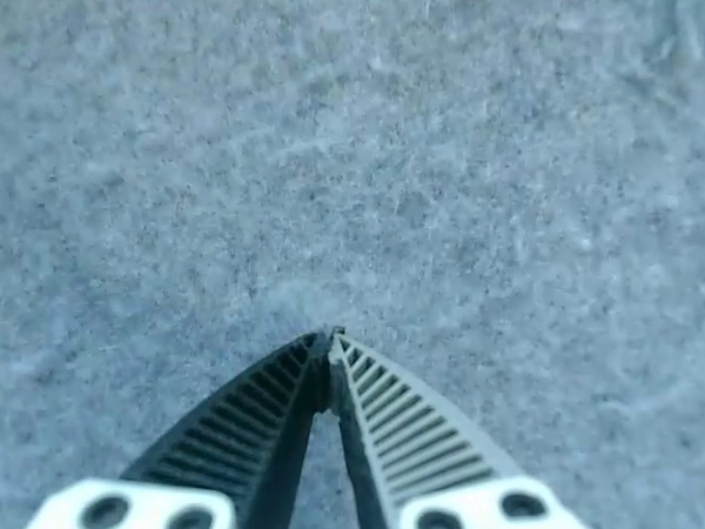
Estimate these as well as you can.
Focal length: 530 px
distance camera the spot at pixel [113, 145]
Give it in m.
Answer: 0.148 m
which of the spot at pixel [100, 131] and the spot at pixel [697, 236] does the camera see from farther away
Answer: the spot at pixel [100, 131]
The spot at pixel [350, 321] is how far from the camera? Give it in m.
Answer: 0.136 m
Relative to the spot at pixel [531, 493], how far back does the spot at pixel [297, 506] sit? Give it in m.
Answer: 0.059 m
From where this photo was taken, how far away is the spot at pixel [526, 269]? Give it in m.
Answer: 0.130 m
